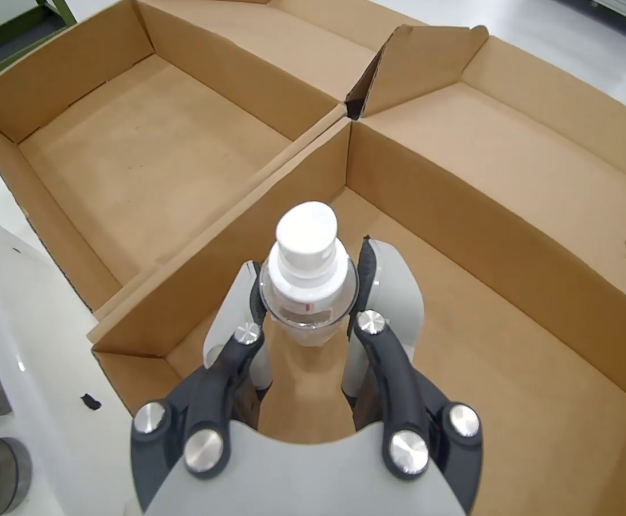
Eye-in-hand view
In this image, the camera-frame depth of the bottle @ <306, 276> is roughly 8.4 cm.
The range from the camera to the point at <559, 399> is 16.8 cm.
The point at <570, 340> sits 17.6 cm from the camera.
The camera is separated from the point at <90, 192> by 25.8 cm.
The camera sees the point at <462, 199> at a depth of 17.2 cm.
